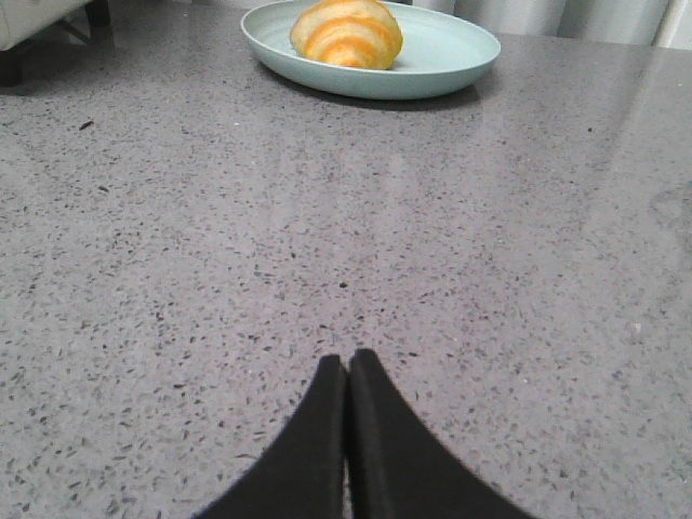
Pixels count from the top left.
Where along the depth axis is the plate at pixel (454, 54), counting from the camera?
The scene depth at the plate at pixel (454, 54) is 17.8 inches.
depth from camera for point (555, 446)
Measured from the camera, point (555, 446) is 6.5 inches away.
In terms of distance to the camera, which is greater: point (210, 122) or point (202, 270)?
Comparing how far point (210, 122) and point (202, 270) are from the camera, the farther is point (210, 122).
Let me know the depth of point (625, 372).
The camera sees point (625, 372) at a depth of 7.6 inches.
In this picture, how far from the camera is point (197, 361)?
Along the camera's viewing axis, point (197, 361) is 7.0 inches out.
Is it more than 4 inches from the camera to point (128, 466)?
yep
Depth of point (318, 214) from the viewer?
Point (318, 214) lies at roughly 10.1 inches from the camera.
